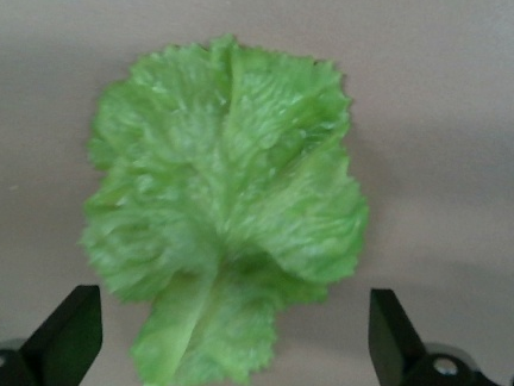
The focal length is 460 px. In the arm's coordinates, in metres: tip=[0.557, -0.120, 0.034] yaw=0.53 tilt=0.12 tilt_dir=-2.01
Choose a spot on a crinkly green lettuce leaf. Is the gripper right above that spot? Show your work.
Crinkly green lettuce leaf: at (227, 209)
Where the gripper would land: (249, 260)
Error right in the image ~ -0.009 m
Error up in the image ~ 0.023 m
Image right, in the arm's axes = (cos(yaw), sin(yaw)) = (cos(0.53), sin(0.53)) = (0.863, 0.506)
Image up, in the arm's axes = (-sin(yaw), cos(yaw)) = (-0.506, 0.863)
Move = error right * image right + error up * image up = -0.009 * (0.863, 0.506) + 0.023 * (-0.506, 0.863) = (-0.019, 0.015) m
New position = tip + move = (0.557, -0.120) + (-0.019, 0.015) = (0.538, -0.105) m
Length of the move = sqrt((-0.019)**2 + 0.015**2) = 0.024 m
Lined up (within 0.02 m)? 0.024 >= 0.02, so no
